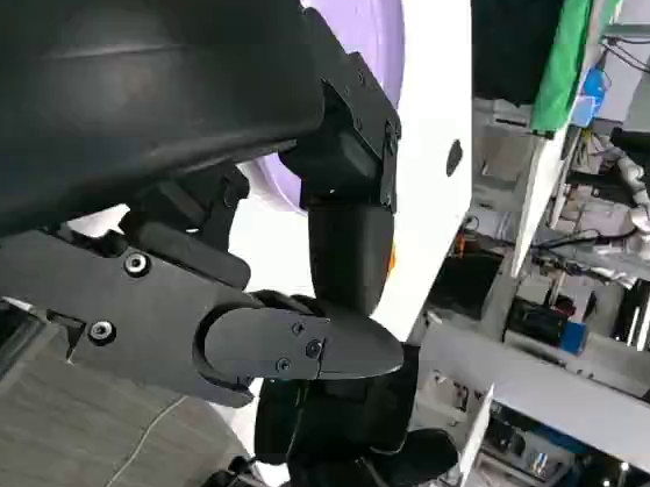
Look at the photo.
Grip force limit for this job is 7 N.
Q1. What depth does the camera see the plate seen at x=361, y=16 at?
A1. Roughly 1.1 feet

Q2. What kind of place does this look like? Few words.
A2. A cluttered lab or workshop

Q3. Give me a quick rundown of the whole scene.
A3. Black robotic fingers fill the left and center of the view, over a white tabletop with a round light purple item partly hidden behind them. The view is turned sideways, with a cluttered workshop or lab on the right and a grey floor at lower left.

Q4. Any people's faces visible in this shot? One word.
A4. No

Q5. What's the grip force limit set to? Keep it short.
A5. 7 N

